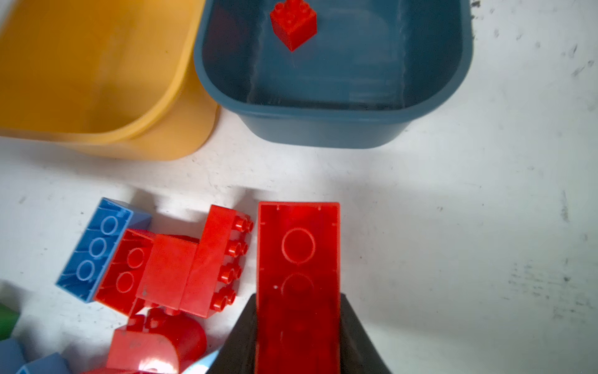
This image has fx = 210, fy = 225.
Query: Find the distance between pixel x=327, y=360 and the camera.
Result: 2.9 in
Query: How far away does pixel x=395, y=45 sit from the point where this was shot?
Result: 7.5 in
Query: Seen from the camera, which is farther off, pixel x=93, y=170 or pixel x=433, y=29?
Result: pixel x=93, y=170
